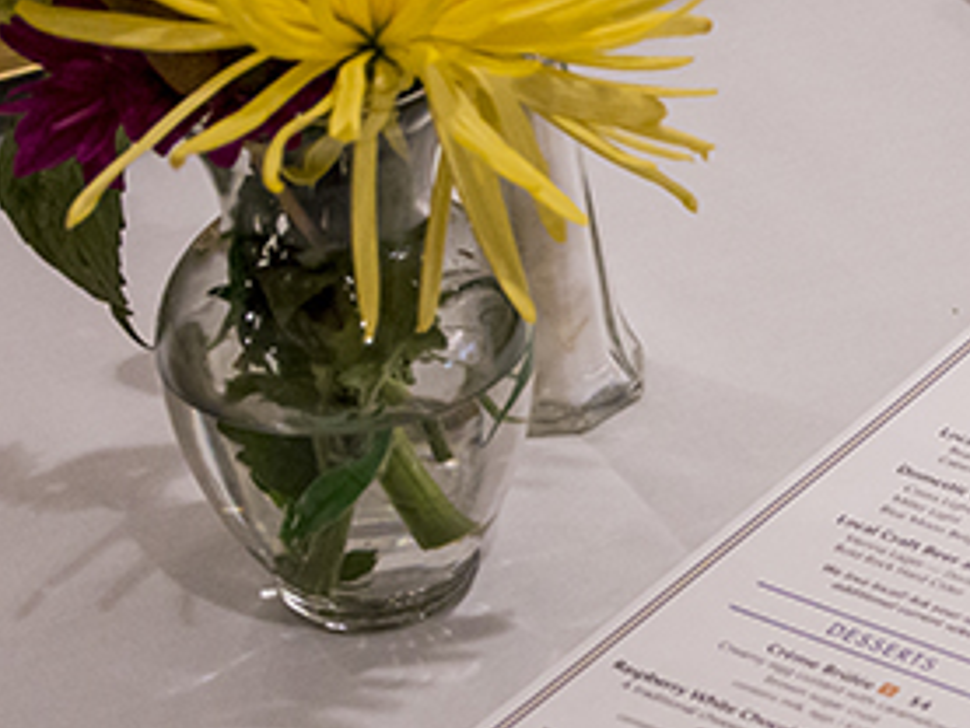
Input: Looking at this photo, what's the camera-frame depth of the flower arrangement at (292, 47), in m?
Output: Approx. 0.783 meters.
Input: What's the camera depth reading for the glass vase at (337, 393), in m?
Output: Approx. 0.848 meters.
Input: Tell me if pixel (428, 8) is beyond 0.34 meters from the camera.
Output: Yep.
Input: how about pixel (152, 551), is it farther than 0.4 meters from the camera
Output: Yep.
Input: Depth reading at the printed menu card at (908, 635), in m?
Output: Approx. 0.899 meters.
